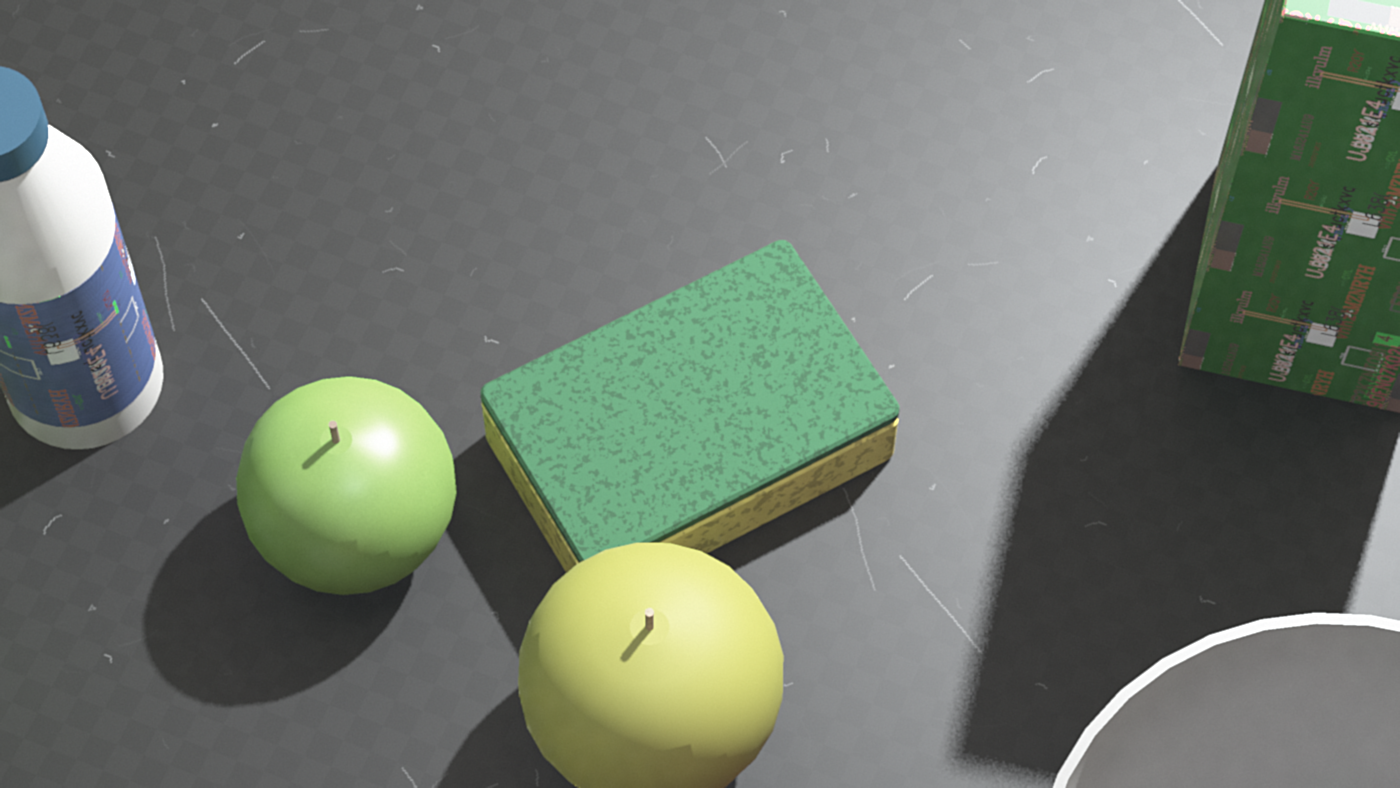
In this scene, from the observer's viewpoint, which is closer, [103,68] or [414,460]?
[414,460]

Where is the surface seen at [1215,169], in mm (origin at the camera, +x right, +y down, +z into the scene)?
(170, -74, 1017)

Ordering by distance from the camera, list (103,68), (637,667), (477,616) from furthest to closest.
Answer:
1. (103,68)
2. (477,616)
3. (637,667)

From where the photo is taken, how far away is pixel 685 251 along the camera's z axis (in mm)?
1002

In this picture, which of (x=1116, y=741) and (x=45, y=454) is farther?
(x=45, y=454)

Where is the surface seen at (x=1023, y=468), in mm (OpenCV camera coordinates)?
(101, 23, 965)

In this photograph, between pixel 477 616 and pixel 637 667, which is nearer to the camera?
pixel 637 667

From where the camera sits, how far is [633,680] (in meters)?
0.858

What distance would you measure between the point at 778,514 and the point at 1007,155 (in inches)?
6.06

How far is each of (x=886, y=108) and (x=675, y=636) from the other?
24.2cm

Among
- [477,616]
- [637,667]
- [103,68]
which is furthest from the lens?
[103,68]

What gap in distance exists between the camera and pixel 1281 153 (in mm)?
865

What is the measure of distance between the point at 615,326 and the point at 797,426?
0.215ft

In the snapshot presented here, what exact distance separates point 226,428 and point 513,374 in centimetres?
9.7

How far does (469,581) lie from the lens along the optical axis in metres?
0.947

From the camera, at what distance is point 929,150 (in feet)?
3.346

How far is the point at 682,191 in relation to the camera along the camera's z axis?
3.321 feet

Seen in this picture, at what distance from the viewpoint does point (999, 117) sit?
3.366ft

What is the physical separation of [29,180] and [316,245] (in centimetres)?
16.1

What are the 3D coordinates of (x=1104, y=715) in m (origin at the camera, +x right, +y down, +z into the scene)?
(0.111, 0.088, 0.846)

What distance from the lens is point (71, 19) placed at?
3.423 ft

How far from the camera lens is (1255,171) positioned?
2.875 ft

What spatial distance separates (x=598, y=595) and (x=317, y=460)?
0.313 feet
